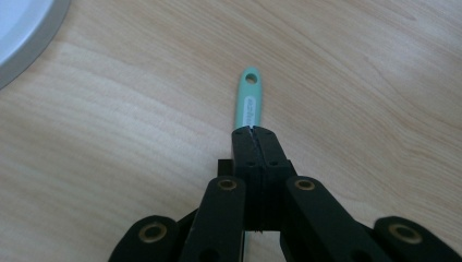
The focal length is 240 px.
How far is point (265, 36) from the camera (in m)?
0.163
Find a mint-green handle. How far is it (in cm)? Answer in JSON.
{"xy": [248, 92], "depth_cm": 14.5}
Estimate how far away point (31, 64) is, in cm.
13.7
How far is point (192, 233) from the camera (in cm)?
5.2
